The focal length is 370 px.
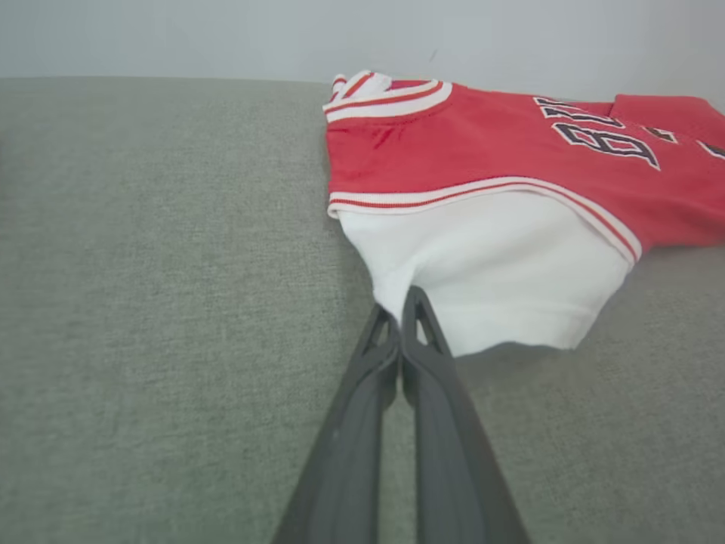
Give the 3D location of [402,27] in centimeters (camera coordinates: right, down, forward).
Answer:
(5.5, -33.4, 50.2)

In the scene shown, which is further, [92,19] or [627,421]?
[92,19]

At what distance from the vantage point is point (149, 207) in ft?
0.624

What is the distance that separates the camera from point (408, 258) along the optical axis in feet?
0.486

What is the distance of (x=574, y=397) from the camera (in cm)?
14.1

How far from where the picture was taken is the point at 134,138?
0.782ft

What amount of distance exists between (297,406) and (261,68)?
1.659ft

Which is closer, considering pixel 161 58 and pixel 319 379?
pixel 319 379

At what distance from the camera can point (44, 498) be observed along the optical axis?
107 millimetres

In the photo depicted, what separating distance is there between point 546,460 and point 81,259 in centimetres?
20.7

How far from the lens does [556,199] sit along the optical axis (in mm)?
174

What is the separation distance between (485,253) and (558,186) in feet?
0.221

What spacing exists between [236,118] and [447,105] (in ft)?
0.485

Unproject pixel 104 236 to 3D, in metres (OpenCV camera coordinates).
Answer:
(-0.118, -0.016, 0.175)

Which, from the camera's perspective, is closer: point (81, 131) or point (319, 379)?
point (319, 379)

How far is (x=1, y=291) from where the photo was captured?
151 millimetres

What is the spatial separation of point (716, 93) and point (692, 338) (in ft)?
2.688

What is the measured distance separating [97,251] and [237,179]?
0.255 ft

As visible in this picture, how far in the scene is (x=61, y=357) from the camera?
135 mm

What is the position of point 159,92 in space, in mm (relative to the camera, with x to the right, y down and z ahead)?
(-157, -140, 298)

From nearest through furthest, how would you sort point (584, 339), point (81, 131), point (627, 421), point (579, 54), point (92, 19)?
point (627, 421)
point (584, 339)
point (81, 131)
point (92, 19)
point (579, 54)

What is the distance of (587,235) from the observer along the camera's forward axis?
170mm

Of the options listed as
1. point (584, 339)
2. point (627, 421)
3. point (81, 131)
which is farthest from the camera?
point (81, 131)
